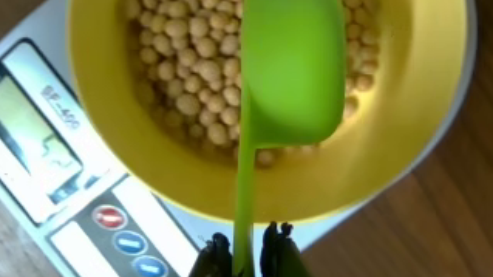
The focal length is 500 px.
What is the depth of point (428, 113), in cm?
15.0
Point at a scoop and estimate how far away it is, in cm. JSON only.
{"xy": [291, 17], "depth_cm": 11.4}
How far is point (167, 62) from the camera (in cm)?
17.9
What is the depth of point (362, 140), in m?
0.175
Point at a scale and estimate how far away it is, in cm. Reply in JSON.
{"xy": [119, 242], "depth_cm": 22.1}
